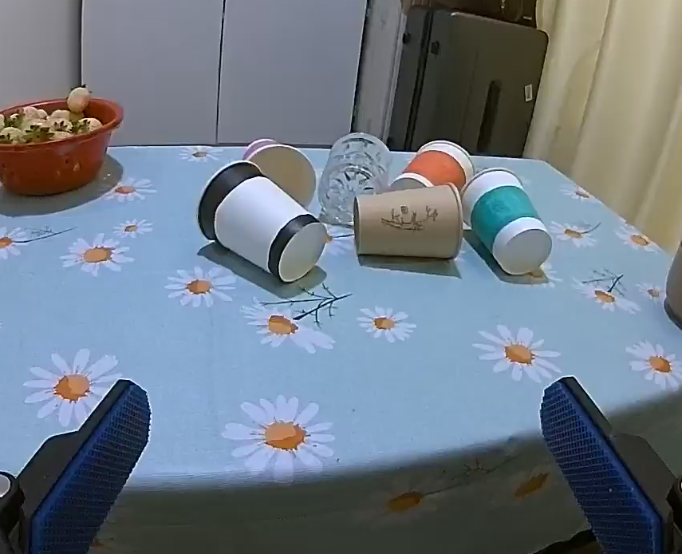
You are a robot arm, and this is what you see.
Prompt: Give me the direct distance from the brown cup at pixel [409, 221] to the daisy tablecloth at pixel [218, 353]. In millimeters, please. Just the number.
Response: 194

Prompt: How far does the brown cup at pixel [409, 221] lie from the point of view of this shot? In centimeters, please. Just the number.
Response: 41.2

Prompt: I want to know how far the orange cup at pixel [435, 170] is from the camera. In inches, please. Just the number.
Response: 19.5

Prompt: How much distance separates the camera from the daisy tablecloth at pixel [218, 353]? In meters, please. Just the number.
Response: 0.315

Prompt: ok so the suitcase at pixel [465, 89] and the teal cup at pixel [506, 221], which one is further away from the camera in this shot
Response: suitcase

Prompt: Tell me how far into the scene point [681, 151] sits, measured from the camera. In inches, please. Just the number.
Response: 36.0

